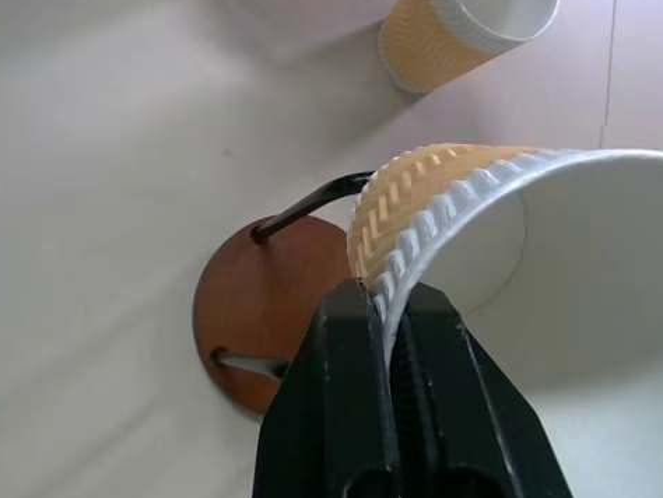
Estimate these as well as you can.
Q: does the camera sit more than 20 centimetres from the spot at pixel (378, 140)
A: Yes
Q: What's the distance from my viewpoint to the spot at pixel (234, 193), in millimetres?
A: 295 millimetres
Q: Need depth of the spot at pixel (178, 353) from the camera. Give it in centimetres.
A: 27.2 centimetres
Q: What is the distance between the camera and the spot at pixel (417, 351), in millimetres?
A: 71 millimetres
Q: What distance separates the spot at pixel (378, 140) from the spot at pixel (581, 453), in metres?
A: 0.254 metres
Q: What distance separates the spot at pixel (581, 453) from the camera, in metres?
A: 0.111 metres
